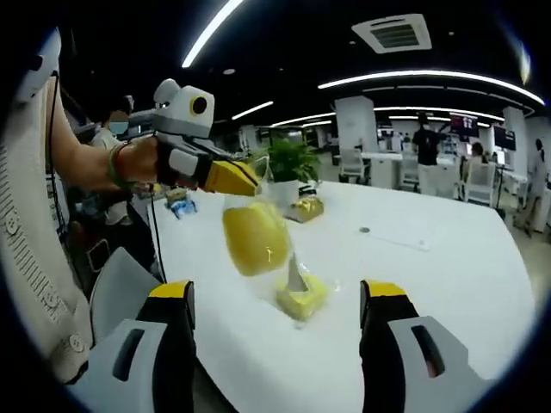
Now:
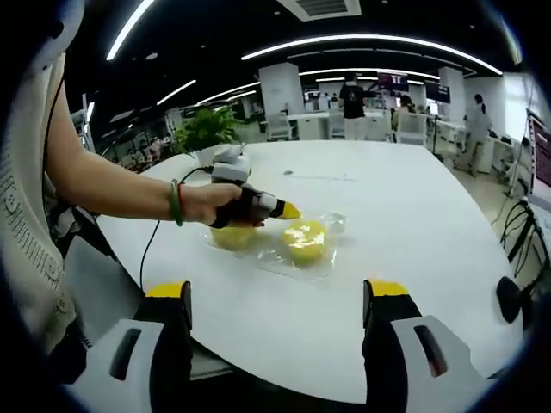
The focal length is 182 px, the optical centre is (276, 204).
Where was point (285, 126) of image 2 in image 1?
[358, 163]
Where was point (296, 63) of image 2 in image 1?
[371, 97]
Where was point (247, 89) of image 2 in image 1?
[322, 118]
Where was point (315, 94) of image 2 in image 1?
[388, 132]
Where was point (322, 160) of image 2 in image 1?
[399, 218]
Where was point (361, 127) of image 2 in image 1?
[432, 175]
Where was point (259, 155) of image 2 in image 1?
[334, 200]
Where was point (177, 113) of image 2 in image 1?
[252, 131]
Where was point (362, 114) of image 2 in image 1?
[434, 163]
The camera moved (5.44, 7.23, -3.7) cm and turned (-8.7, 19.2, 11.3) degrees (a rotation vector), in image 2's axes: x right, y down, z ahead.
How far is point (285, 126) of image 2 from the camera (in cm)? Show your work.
Match in image 1: (358, 163)
Lens distortion: too large to triangulate
Depth by eye: about 328.7 cm
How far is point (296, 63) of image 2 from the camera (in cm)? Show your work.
Match in image 1: (371, 97)
Lens distortion: too large to triangulate
Depth by eye: about 436.9 cm
